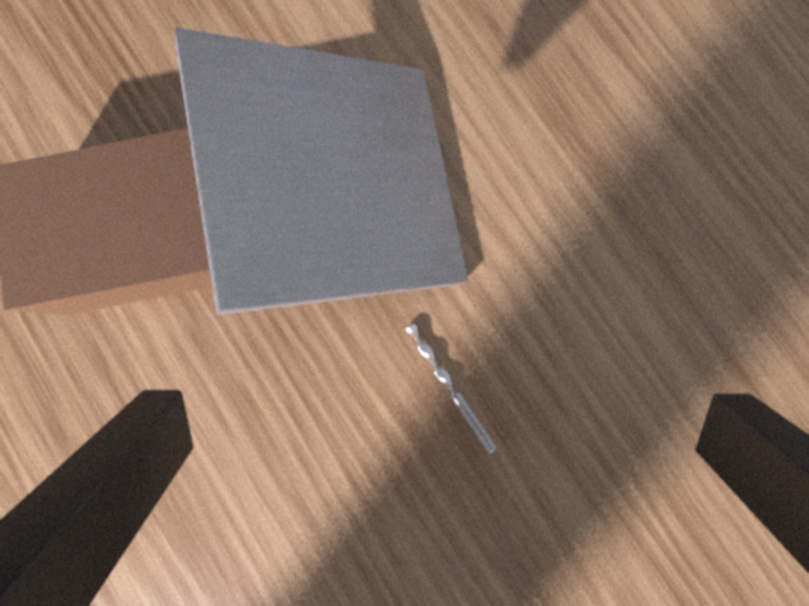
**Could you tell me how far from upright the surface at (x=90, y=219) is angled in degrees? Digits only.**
90

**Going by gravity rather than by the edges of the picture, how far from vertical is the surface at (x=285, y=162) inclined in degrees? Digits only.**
61

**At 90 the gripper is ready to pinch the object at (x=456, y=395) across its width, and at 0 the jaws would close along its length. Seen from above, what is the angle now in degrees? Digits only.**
56

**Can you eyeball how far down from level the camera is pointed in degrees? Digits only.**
84

